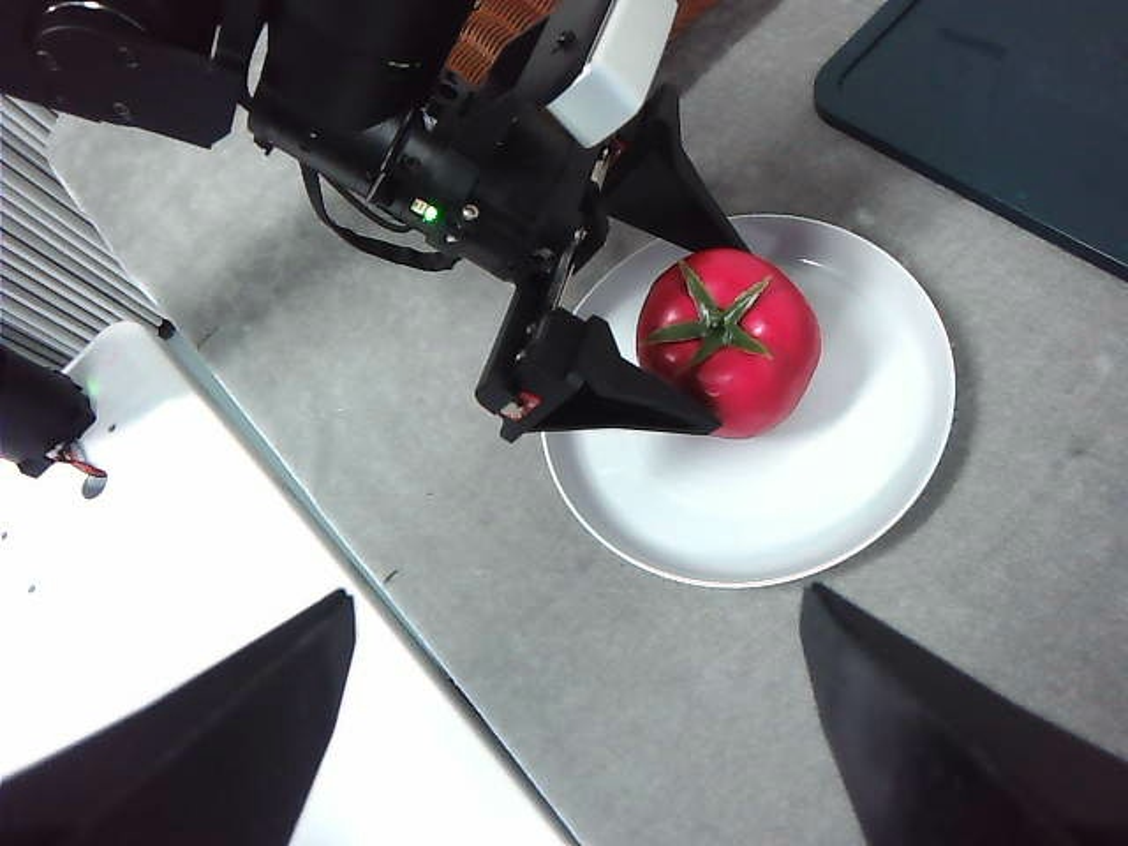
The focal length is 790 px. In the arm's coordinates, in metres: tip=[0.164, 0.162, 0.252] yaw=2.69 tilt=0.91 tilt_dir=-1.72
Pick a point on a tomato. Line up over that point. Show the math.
Tomato: pixel (730, 344)
Spot straight below the gripper: (778, 750)
Offset right in the picture ≈ 0.006 m, ignoring height (the point only appears left of the landing spot because of the viewpoint)
Offset up in the picture ≈ 0.145 m
Picture right, in the arm's axes = (cos(yaw), sin(yaw)) = (cos(2.69), sin(2.69)) = (-0.900, 0.436)
Picture up, in the arm's axes = (-sin(yaw), cos(yaw)) = (-0.436, -0.900)
Move = offset right × picture right + offset up × picture up = 0.006 × (-0.900, 0.436) + 0.145 × (-0.436, -0.900) = (-0.069, -0.128) m
Target = tip + move = (0.164, 0.162) + (-0.069, -0.128) = (0.095, 0.034) m
Distance to move = √((-0.069)² + (-0.128)²) = 0.145 m
Already lined up (within 0.02 m)? 0.145 ≥ 0.02, so no
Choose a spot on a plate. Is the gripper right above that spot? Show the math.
Plate: pixel (848, 476)
Spot straight below the gripper: (778, 750)
Offset right in the picture ≈ 0.042 m
Offset up in the picture ≈ 0.107 m
Picture right, in the arm's axes = (cos(yaw), sin(yaw)) = (cos(2.69), sin(2.69)) = (-0.900, 0.436)
Picture up, in the arm's axes = (-sin(yaw), cos(yaw)) = (-0.436, -0.900)
Move = offset right × picture right + offset up × picture up = 0.042 × (-0.900, 0.436) + 0.107 × (-0.436, -0.900) = (-0.084, -0.078) m
Target = tip + move = (0.164, 0.162) + (-0.084, -0.078) = (0.080, 0.084) m
Distance to move = √((-0.084)² + (-0.078)²) = 0.115 m
Lined up (within 0.02 m)? 0.115 ≥ 0.02, so no
